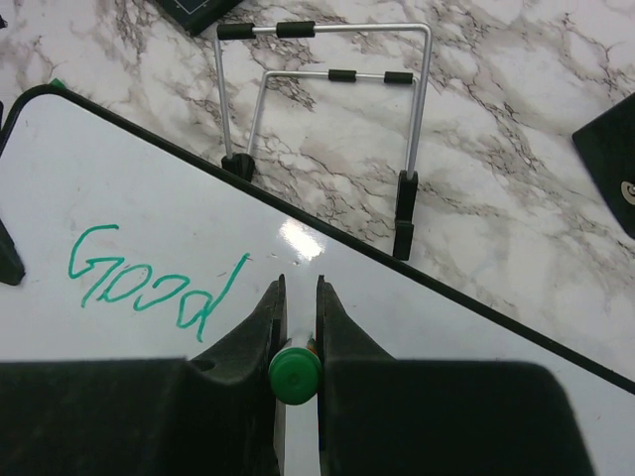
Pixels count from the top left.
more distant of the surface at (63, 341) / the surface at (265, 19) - The surface at (265, 19).
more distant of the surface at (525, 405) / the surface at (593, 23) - The surface at (593, 23).
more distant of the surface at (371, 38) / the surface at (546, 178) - The surface at (371, 38).
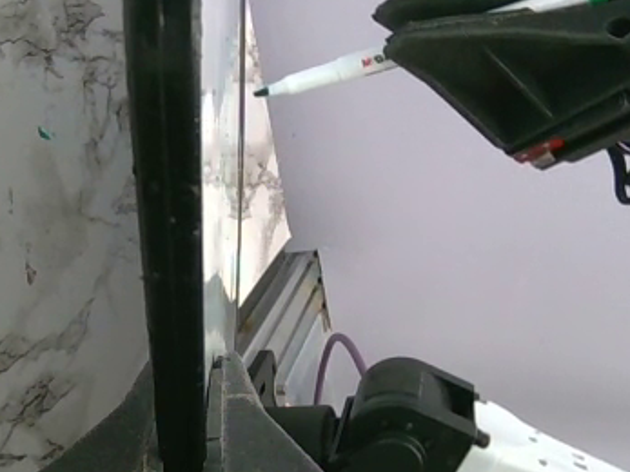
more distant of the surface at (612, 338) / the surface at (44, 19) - The surface at (612, 338).
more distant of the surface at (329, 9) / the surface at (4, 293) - The surface at (329, 9).
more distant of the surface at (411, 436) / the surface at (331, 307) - The surface at (331, 307).
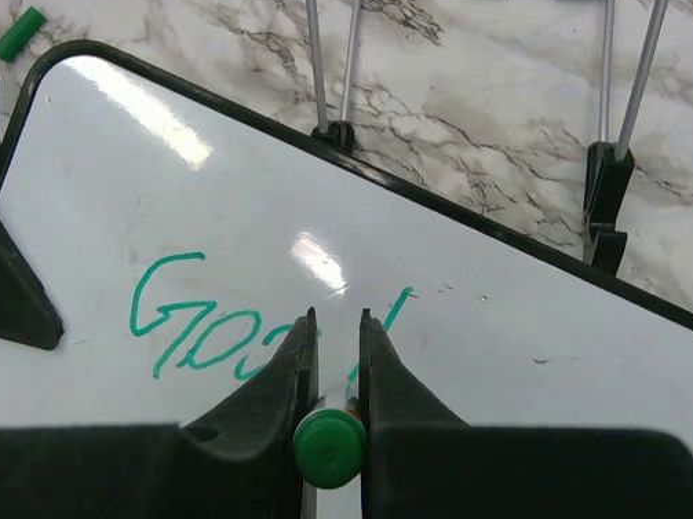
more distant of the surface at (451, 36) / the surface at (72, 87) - The surface at (451, 36).
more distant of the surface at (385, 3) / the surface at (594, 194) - The surface at (385, 3).
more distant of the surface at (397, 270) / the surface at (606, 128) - The surface at (606, 128).
